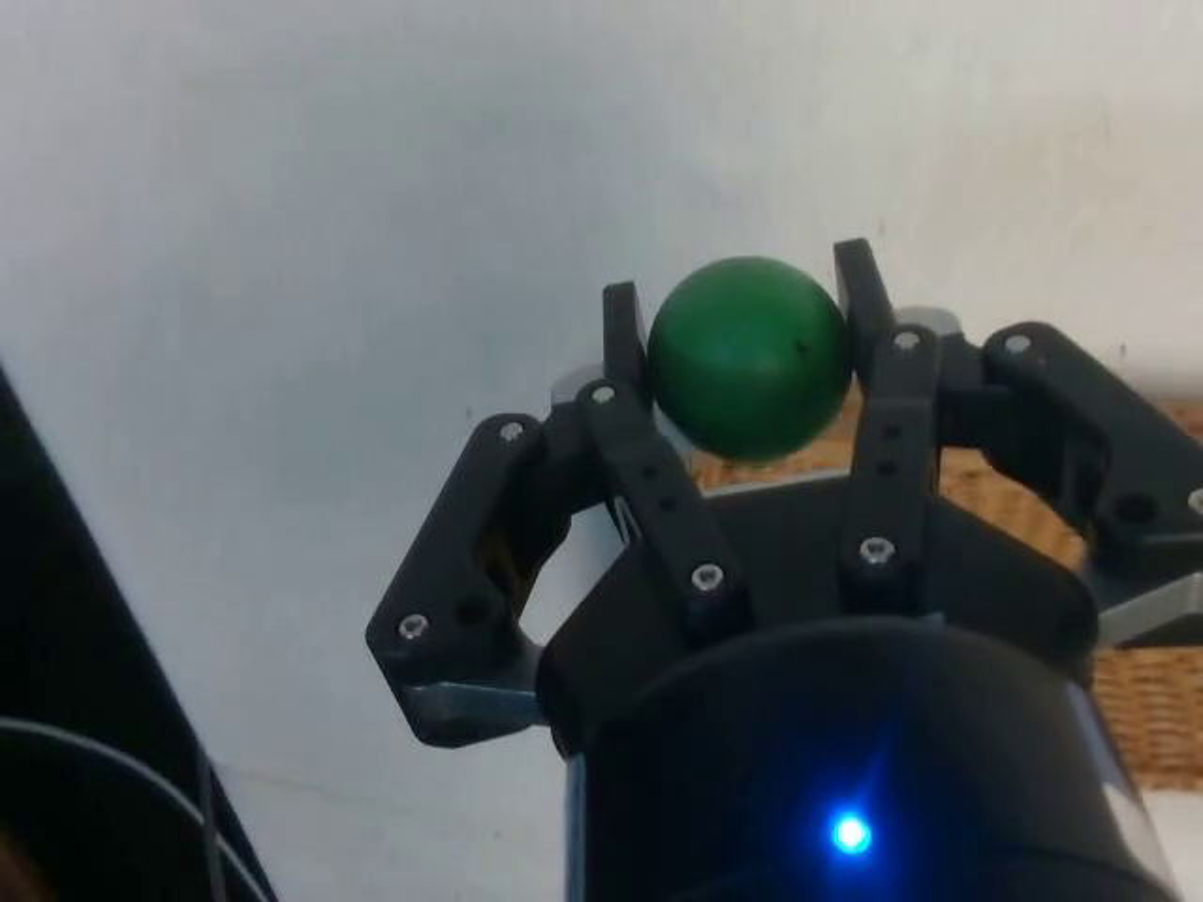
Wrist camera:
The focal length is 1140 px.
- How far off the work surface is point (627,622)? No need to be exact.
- It's 10 in up.
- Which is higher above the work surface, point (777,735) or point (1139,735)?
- Point (777,735) is higher.
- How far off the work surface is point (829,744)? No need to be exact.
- Its height is 11 in.
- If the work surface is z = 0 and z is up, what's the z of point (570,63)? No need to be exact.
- It's 0 in up.
